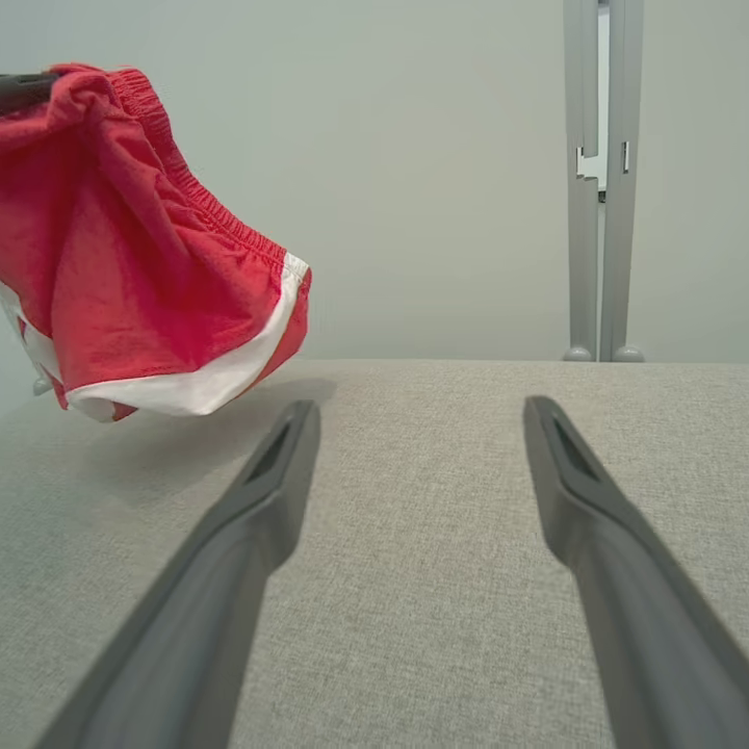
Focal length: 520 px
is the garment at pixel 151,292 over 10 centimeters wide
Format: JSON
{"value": true}

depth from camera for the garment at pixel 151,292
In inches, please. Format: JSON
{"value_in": 13.1}

